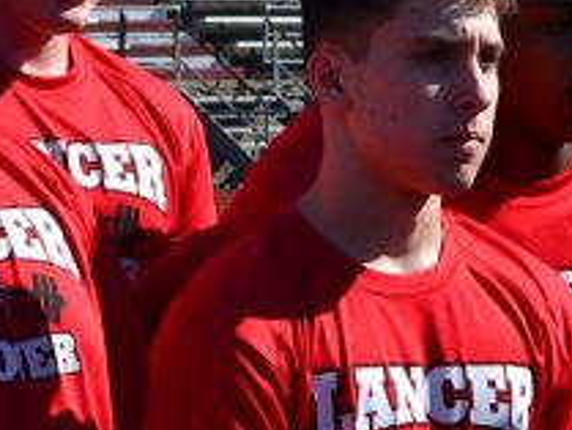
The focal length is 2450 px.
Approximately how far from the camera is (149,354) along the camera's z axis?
347cm

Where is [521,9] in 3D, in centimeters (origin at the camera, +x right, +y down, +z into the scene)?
(37, -32, 386)

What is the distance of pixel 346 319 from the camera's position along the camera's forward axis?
130 inches

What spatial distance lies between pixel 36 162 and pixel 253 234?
0.38 m

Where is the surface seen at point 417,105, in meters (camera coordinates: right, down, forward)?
(0.18, -0.15, 3.34)

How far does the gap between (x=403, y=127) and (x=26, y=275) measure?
0.56m

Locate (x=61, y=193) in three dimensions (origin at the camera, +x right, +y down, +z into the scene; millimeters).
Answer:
(-329, -32, 3584)

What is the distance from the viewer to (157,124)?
4.30m

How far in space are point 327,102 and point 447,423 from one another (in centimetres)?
48

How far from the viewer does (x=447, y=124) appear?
333 cm

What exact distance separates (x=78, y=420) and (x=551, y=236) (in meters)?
0.91

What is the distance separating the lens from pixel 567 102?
151 inches

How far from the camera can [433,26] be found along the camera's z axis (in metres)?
3.38

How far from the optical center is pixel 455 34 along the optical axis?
11.1 ft

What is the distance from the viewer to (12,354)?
3319 mm

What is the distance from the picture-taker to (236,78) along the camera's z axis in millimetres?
17717

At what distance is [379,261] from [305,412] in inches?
10.2
